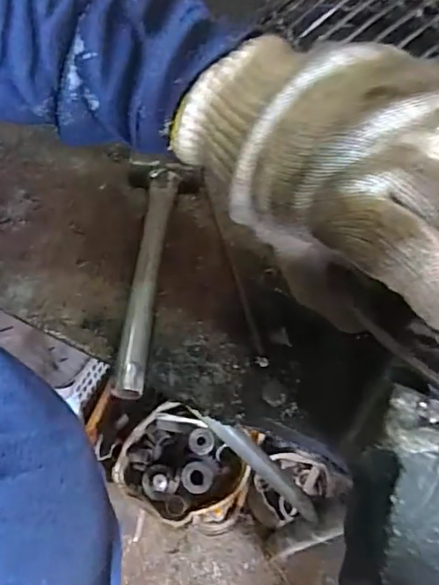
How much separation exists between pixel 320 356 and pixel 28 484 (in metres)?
0.234

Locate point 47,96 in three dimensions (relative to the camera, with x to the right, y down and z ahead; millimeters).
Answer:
(-89, -101, 257)

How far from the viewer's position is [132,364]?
38.9 cm

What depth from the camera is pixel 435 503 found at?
0.644 feet

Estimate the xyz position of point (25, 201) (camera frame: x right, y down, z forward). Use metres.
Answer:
(-0.193, -0.090, 0.491)

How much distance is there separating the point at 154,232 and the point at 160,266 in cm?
3.2

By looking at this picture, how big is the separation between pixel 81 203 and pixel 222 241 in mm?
143

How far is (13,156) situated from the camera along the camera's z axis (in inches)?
20.45

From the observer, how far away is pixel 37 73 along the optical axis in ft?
0.813

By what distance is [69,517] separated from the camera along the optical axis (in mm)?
278

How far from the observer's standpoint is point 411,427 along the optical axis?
20.1 centimetres

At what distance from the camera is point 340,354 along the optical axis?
15.76 inches

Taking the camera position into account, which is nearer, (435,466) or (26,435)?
(435,466)

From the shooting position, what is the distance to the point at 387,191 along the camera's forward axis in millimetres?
199

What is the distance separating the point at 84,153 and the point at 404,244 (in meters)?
0.423

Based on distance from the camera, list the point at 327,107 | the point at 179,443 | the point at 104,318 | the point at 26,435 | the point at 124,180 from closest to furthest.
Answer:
the point at 327,107 → the point at 26,435 → the point at 104,318 → the point at 124,180 → the point at 179,443

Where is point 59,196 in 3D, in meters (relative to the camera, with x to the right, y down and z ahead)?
(-0.162, -0.095, 0.501)

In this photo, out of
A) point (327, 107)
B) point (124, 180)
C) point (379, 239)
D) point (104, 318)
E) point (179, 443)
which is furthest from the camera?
point (179, 443)

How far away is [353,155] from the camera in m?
0.203

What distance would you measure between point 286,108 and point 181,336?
24.8cm

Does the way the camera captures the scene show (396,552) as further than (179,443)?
No

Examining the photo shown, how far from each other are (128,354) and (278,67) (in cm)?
23.1
